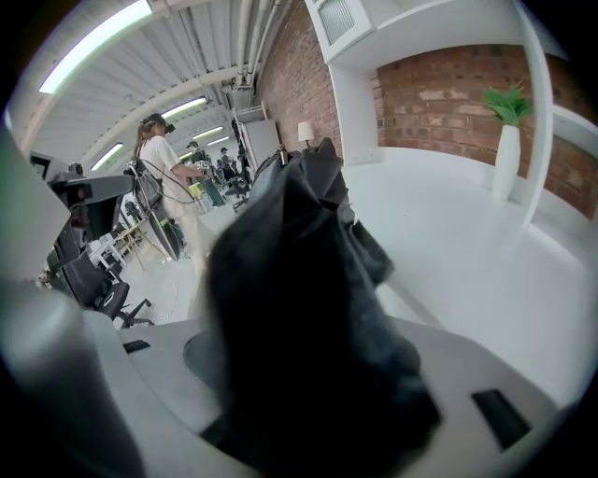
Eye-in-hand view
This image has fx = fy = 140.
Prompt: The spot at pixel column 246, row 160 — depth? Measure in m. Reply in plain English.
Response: In camera coordinates, the spot at pixel column 246, row 160 has a depth of 2.52 metres.

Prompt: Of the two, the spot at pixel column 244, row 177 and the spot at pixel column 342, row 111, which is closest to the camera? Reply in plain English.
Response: Of the spot at pixel column 244, row 177 and the spot at pixel column 342, row 111, nearest the camera position is the spot at pixel column 342, row 111.

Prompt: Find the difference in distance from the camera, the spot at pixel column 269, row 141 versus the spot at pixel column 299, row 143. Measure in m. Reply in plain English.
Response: Relative to the spot at pixel column 299, row 143, the spot at pixel column 269, row 141 is further back by 0.50 metres.

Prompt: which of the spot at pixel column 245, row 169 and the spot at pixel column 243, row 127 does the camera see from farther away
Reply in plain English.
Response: Depth comparison of the spot at pixel column 245, row 169 and the spot at pixel column 243, row 127: the farther is the spot at pixel column 245, row 169.

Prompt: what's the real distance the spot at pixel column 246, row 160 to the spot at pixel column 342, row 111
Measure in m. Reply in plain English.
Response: The spot at pixel column 246, row 160 and the spot at pixel column 342, row 111 sit about 2.58 metres from each other.

